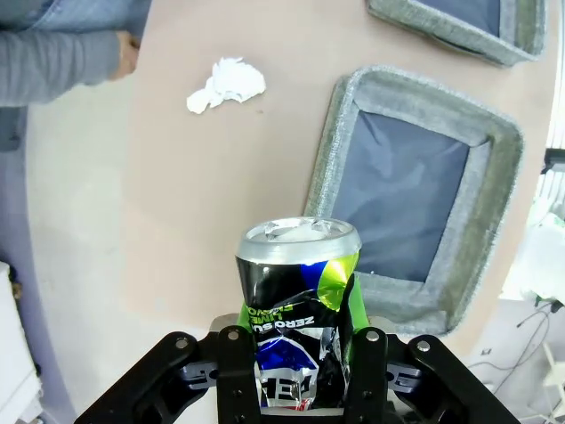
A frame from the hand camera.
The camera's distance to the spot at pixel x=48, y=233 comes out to 52.1 inches.
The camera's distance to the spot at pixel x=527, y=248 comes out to 21.9 inches.
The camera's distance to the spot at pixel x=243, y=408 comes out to 3.0 inches.
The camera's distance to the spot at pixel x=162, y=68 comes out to 14.5 inches.
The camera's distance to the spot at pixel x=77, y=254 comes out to 52.9 inches.
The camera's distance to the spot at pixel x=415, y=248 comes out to 16.4 inches.
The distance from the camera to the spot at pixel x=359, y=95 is 14.1 inches.
